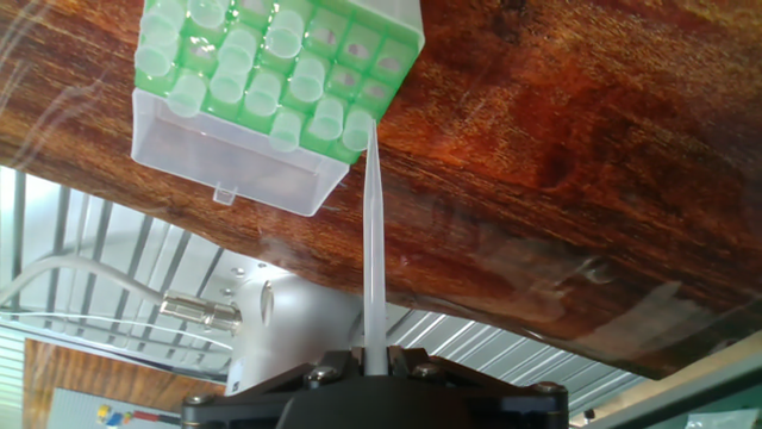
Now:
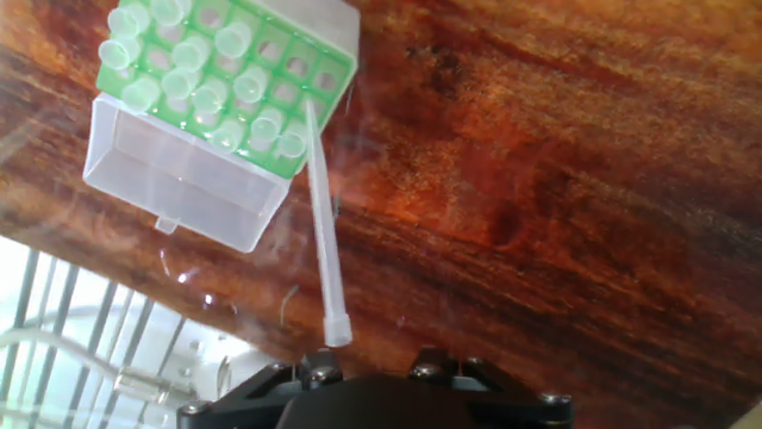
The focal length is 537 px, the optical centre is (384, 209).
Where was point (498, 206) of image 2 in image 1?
[549, 151]
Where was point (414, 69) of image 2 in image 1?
[474, 11]
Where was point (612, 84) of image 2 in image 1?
[694, 30]
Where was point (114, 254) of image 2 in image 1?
[149, 192]
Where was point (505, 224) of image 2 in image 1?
[554, 168]
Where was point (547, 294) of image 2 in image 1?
[587, 231]
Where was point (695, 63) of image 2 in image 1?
out of view
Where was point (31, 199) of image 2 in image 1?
[56, 140]
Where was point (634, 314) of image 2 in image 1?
[672, 248]
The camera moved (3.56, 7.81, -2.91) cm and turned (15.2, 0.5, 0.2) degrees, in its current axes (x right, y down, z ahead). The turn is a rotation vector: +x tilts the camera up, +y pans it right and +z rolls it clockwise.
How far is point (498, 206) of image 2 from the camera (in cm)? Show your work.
In image 1: (549, 151)
Lens distortion: small
Corrected for the turn = (549, 151) rotated by (-15.2, -0.5, -0.2) degrees = (545, 294)
Parallax in y = 294 - 206 = 88 px
Pixels from centre = 294 - 209 = 85 px
Depth = (focal length * move down - pixels from centre * move ahead) / parallax = (537 * 7.81 - 85 * (-2.91)) / 88 = (4193.97 - (-247.35)) / 88 = 4441.32 / 88 = 50.5 cm
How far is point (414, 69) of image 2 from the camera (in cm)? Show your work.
In image 1: (474, 11)
Lens distortion: small
Corrected for the turn = (474, 11) rotated by (-15.2, -0.5, -0.2) degrees = (464, 162)
Parallax in y = 162 - 69 = 93 px
Pixels from centre = 162 - 209 = -47 px
Depth = (focal length * move down - pixels from centre * move ahead) / parallax = (537 * 7.81 - (-47) * (-2.91)) / 93 = (4193.97 - 136.77) / 93 = 4057.2 / 93 = 43.6 cm
